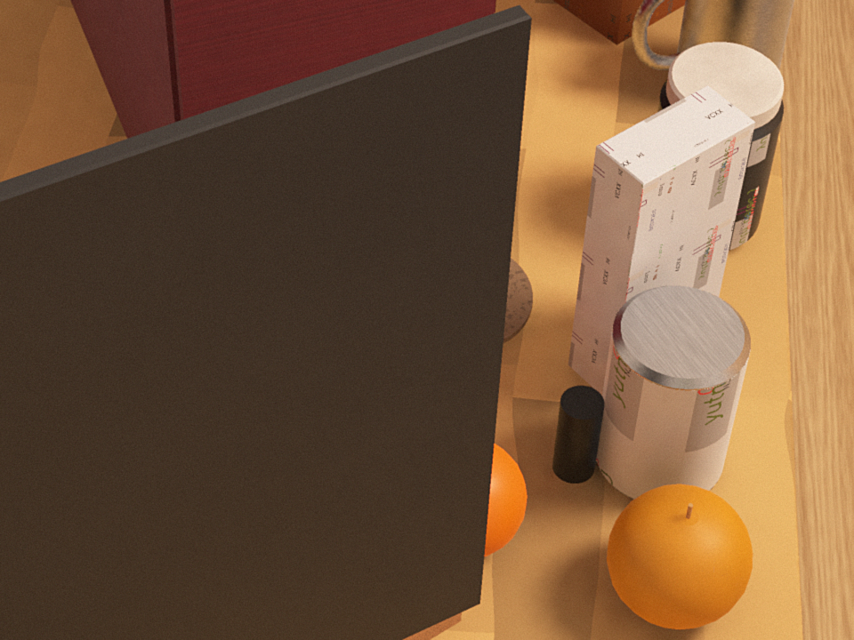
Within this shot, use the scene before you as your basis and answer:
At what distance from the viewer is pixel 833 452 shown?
2.216m

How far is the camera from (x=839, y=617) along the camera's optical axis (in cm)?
206.6

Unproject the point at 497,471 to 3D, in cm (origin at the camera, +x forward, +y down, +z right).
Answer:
(103.0, 8.1, 3.8)

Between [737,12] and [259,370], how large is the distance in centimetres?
63.5

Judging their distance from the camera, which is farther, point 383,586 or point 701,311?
point 701,311

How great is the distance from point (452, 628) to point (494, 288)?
33.5 centimetres

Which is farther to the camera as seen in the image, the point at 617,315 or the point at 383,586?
the point at 617,315

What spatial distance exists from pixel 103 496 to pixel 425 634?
344 millimetres

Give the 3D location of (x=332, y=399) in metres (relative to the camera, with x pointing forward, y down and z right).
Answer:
(0.743, 0.031, -0.036)

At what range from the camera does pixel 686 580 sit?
3.241 feet

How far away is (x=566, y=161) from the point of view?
1278mm

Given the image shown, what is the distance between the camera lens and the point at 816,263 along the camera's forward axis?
2417mm

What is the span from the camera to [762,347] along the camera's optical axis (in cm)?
117.3

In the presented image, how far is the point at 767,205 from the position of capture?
1.255m

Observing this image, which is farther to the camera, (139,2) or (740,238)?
(740,238)

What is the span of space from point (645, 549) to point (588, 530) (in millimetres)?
86

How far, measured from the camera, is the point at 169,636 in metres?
0.798
